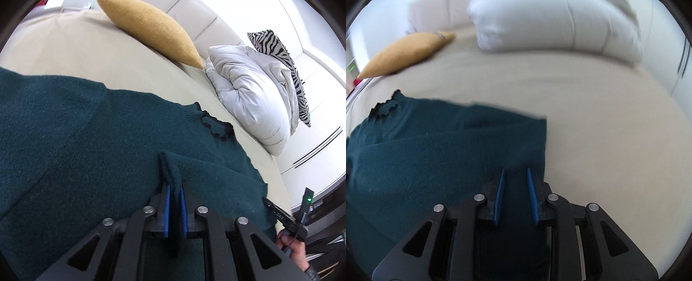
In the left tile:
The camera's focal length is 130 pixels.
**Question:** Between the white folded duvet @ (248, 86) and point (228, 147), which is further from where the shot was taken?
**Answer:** the white folded duvet @ (248, 86)

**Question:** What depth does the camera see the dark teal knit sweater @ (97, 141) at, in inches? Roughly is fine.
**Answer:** 4 in

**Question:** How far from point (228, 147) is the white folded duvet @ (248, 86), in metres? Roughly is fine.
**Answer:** 0.30 m

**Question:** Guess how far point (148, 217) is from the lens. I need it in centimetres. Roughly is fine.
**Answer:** 7 cm

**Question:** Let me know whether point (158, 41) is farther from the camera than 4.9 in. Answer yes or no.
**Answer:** yes

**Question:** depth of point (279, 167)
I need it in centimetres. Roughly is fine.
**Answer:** 129 cm

